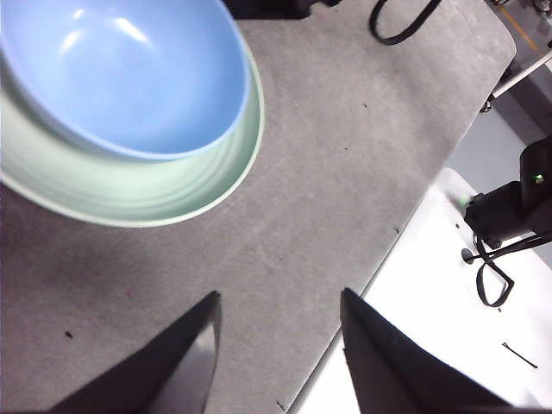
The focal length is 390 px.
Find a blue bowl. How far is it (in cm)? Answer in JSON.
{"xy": [133, 78], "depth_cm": 29.3}
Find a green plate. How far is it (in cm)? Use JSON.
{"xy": [84, 185], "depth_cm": 25.0}
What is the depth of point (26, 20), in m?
0.249
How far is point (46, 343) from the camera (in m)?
0.244
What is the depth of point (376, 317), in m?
0.101
